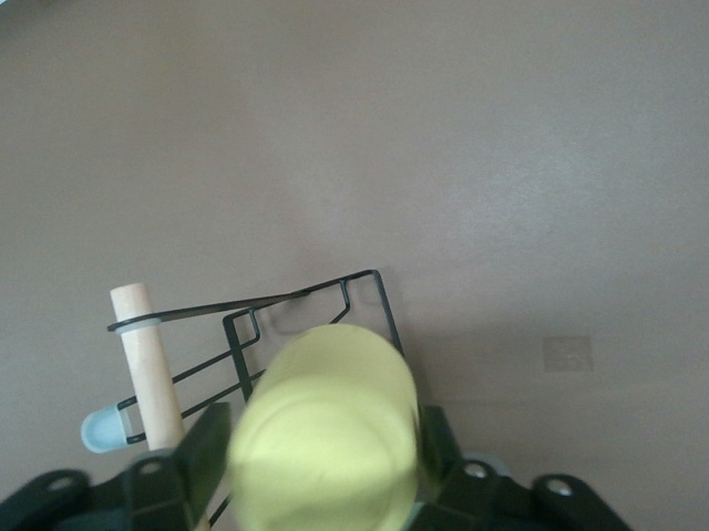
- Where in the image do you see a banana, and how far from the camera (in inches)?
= Not visible
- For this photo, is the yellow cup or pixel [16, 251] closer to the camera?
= yellow cup
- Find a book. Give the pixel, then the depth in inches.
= No book in view
